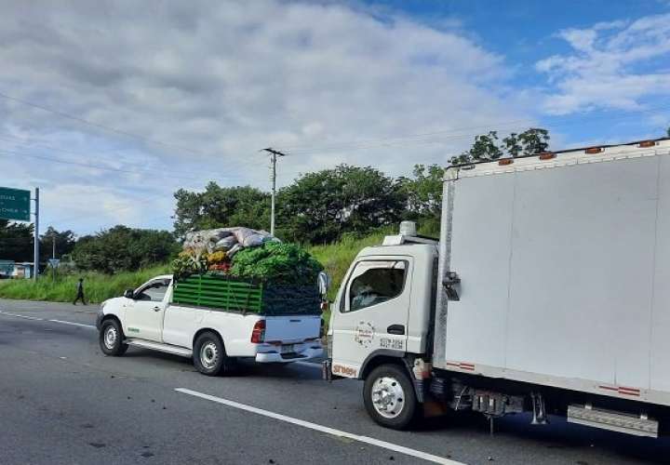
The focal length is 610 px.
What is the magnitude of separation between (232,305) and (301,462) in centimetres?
493

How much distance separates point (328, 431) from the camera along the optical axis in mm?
6836

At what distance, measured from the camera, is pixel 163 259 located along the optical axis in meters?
68.6

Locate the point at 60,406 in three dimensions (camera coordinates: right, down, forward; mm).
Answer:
(-3408, 2170, 7613)

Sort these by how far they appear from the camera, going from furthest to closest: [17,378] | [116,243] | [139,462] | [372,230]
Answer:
[116,243] > [372,230] > [17,378] > [139,462]

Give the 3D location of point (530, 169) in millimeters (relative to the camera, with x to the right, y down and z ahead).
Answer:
(1880, -603, 5875)

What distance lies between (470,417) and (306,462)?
9.07 feet

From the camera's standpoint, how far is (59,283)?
39.8 meters

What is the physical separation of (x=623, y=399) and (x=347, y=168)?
149 feet

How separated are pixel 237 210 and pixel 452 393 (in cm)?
5617

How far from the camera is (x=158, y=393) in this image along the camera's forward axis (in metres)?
8.61

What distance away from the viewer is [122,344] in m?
12.0

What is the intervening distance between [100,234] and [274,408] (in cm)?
6698

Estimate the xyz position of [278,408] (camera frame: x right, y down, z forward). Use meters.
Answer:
(-0.73, 2.28, 7.91)

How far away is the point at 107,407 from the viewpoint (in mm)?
7641

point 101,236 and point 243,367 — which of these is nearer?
point 243,367

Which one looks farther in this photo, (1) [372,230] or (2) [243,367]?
(1) [372,230]

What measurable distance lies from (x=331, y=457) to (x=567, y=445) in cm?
261

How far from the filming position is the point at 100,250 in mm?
65188

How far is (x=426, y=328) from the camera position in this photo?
6668mm

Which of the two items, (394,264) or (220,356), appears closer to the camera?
(394,264)

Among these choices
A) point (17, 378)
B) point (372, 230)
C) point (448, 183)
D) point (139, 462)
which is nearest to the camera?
point (139, 462)

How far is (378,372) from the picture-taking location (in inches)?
278
